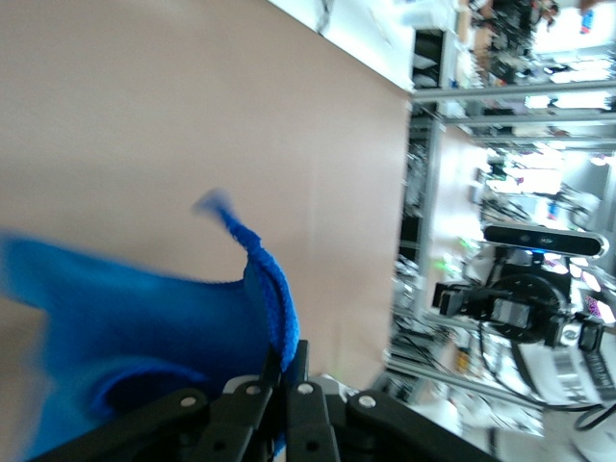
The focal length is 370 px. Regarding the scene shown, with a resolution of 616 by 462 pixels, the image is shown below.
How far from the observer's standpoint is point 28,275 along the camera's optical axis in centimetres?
20.2

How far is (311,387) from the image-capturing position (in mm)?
121

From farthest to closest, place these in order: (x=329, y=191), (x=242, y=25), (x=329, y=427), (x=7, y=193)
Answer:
(x=329, y=191), (x=242, y=25), (x=7, y=193), (x=329, y=427)

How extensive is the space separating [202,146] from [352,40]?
1.843ft

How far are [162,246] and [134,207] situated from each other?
0.08m

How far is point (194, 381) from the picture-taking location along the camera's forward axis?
17.1 centimetres

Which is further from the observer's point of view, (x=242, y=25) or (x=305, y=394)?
(x=242, y=25)

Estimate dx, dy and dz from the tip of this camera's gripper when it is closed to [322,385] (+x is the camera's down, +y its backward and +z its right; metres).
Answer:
(-0.011, 0.036, 0.014)

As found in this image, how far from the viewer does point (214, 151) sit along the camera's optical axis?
0.63 metres

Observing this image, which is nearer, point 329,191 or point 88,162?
point 88,162

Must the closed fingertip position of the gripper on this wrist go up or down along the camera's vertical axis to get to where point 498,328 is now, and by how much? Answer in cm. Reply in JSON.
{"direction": "down", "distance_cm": 4.2}

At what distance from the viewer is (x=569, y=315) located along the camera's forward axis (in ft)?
1.26

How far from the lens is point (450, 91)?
1.29 meters

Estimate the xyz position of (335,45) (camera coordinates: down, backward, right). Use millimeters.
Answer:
(-474, -928, 61)

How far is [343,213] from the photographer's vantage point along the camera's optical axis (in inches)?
42.82

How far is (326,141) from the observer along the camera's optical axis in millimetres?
959

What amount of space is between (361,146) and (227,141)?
0.59m

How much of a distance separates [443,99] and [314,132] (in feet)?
2.20

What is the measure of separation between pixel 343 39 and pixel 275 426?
94.8 centimetres

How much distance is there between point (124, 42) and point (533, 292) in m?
0.58

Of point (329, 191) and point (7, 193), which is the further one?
point (329, 191)

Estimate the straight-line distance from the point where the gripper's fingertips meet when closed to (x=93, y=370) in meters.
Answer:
0.09

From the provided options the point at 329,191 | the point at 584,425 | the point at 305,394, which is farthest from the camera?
the point at 329,191

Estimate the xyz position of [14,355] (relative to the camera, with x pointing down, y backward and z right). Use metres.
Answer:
(0.128, -0.393, -0.315)

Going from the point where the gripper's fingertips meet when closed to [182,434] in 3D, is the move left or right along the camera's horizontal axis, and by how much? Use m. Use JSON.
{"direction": "left", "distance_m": 0.026}

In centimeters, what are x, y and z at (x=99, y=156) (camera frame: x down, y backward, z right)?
(-9.9, -46.7, -26.7)

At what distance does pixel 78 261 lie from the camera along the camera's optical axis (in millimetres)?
207
